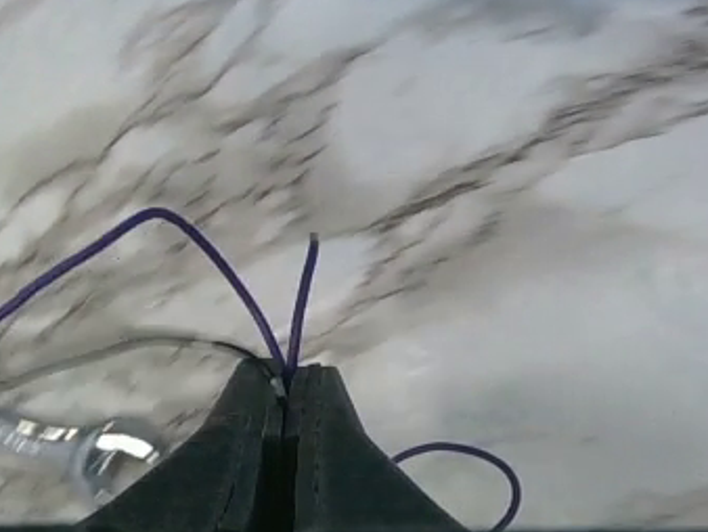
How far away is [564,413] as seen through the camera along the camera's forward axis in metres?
0.210

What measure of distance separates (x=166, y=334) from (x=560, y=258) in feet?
0.379

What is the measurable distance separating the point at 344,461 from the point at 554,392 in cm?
12.7

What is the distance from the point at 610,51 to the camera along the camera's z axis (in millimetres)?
218

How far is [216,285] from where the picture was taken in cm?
24.2

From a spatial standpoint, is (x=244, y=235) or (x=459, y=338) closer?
(x=459, y=338)

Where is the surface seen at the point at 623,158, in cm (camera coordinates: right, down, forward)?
(6.9, -2.8, 21.4)

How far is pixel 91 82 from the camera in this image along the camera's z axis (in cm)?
26.3

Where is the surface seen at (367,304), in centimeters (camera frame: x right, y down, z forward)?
(0.4, 1.1, 22.8)

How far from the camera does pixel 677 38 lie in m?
0.214

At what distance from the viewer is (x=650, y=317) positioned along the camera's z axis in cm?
20.7

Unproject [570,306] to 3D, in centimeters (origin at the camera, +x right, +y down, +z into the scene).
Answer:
(5.5, 1.1, 21.3)

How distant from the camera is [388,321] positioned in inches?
8.89

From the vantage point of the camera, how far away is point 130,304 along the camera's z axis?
0.816 ft

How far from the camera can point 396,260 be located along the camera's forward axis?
0.746 feet

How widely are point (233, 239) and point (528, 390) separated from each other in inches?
3.71

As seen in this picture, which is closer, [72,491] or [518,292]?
[518,292]

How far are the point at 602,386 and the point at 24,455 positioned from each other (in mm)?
174

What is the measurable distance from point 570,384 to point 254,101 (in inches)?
4.78

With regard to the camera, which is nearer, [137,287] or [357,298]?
[357,298]

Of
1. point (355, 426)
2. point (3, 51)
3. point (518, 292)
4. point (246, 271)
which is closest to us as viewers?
point (355, 426)

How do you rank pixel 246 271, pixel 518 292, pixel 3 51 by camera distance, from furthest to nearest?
pixel 3 51, pixel 246 271, pixel 518 292

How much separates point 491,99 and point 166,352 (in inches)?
4.67
